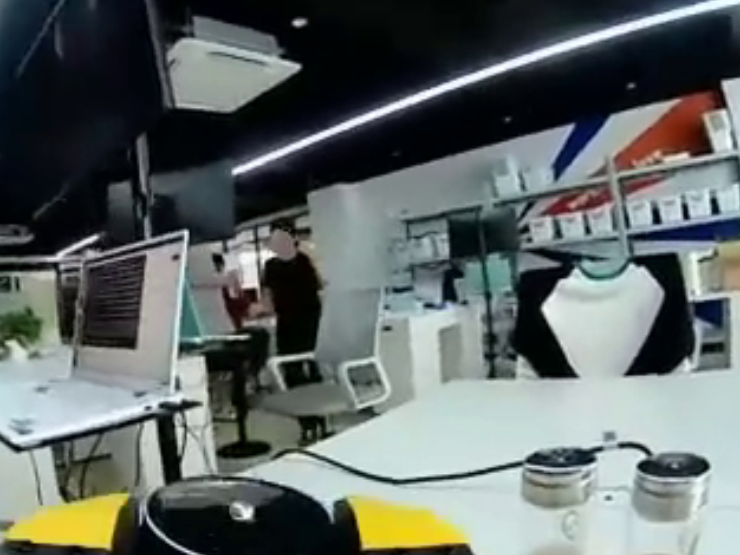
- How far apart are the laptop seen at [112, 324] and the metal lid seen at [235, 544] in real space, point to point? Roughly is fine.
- 0.8 m
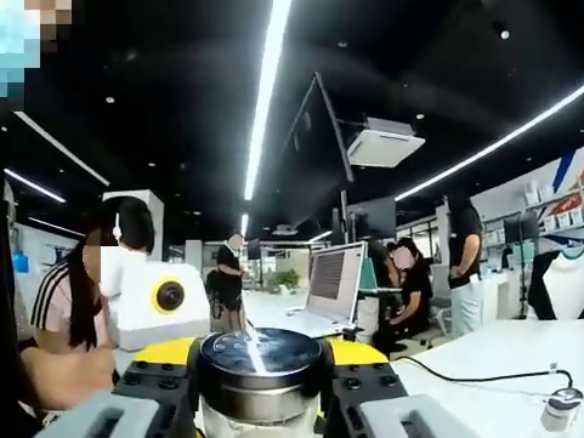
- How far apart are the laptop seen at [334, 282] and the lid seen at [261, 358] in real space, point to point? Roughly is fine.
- 0.8 m
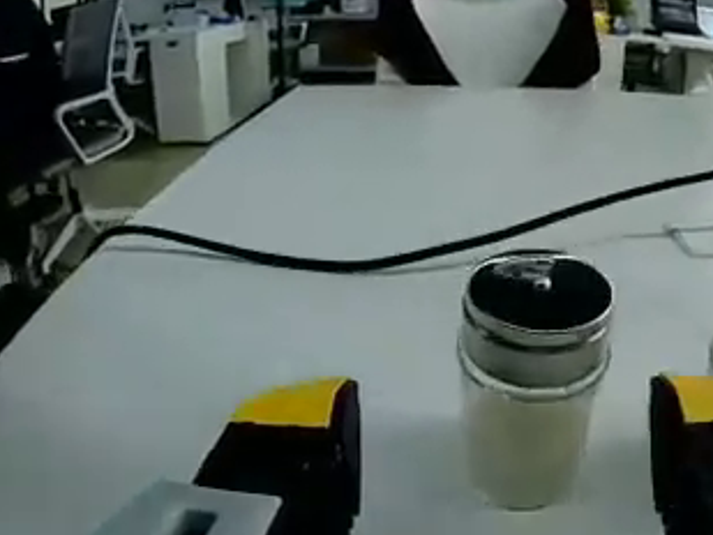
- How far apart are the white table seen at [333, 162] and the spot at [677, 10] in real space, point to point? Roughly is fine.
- 3.0 m
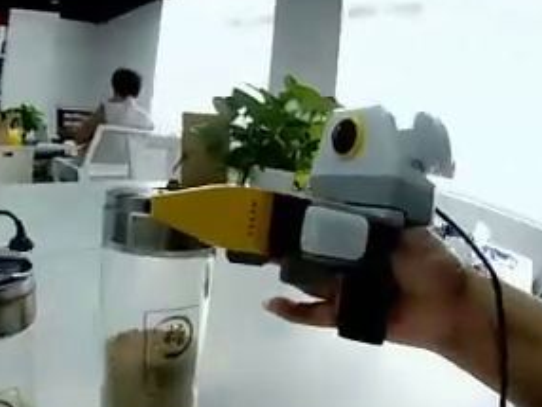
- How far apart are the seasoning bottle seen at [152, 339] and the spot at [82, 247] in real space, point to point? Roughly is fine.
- 0.4 m
